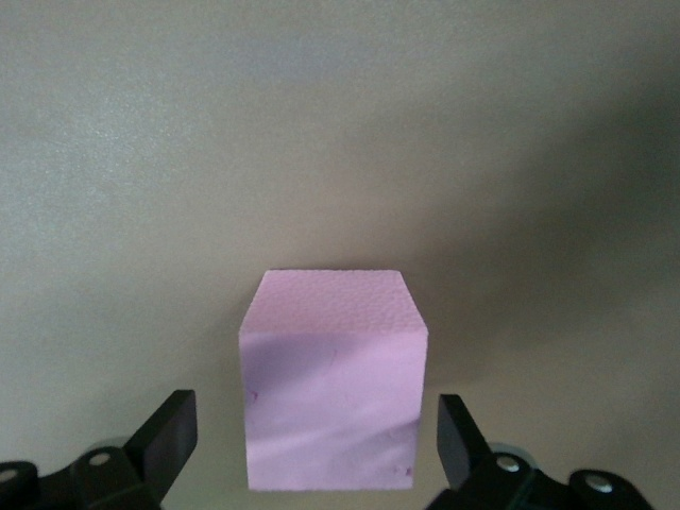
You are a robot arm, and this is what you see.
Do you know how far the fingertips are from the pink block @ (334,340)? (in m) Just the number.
0.053
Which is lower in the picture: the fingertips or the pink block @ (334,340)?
the fingertips
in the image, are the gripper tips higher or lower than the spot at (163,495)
higher
